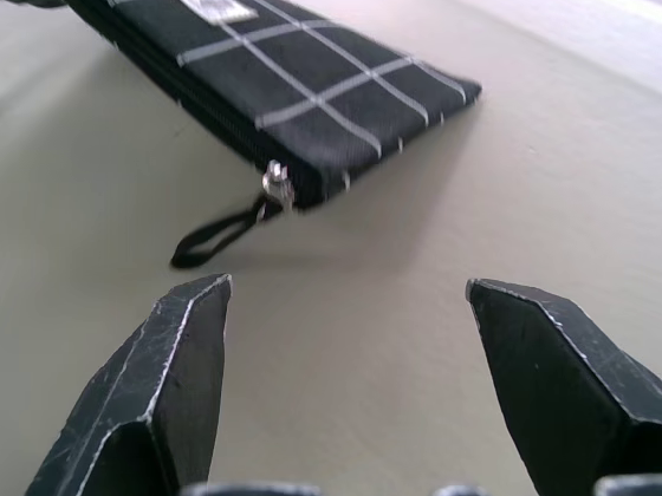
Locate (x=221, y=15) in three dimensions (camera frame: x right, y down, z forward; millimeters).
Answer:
(-43, -92, 182)

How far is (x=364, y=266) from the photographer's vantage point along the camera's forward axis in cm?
18.0

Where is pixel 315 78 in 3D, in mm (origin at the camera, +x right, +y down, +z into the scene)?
(-6, -64, 175)

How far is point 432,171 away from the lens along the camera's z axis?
201 millimetres

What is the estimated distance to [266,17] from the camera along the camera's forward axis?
194 millimetres

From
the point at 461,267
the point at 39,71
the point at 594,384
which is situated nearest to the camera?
the point at 594,384

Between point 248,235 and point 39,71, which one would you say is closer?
point 248,235

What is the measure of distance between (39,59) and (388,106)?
22.1cm

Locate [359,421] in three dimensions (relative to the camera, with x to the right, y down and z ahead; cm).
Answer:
(0.9, 5.5, 15.0)

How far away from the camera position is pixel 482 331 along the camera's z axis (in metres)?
0.099

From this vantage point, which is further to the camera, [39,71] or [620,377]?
[39,71]

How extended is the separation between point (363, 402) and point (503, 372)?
0.074 m

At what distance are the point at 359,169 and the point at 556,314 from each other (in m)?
0.086

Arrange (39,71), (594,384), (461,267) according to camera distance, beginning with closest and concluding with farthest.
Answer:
(594,384)
(461,267)
(39,71)

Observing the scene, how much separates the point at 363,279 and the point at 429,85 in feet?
0.302

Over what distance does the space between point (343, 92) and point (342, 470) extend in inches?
5.15

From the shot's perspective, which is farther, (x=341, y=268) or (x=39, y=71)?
(x=39, y=71)

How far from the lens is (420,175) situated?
200 mm

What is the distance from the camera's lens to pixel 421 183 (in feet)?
0.651

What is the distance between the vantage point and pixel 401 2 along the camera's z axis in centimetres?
25.3

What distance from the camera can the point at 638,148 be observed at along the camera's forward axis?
0.196 m

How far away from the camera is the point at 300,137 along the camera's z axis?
0.482ft

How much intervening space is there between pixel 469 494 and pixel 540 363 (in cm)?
2.9
